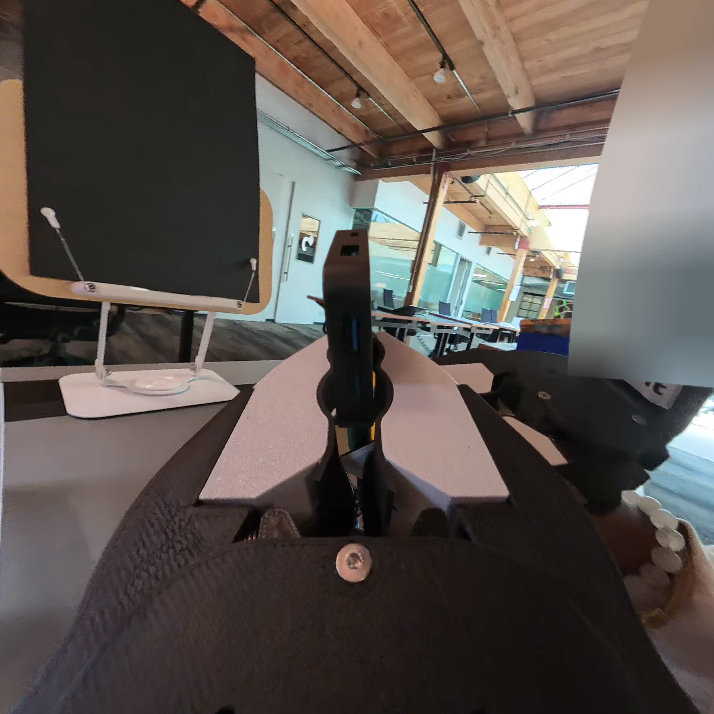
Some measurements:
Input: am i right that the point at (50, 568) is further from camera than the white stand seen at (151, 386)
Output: nope
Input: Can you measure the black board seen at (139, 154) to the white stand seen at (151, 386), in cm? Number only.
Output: 33.4
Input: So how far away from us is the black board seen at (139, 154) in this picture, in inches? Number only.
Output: 16.0
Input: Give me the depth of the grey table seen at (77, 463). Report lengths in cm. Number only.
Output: 30.3
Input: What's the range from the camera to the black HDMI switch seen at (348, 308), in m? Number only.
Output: 0.082
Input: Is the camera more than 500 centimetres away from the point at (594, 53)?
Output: nope
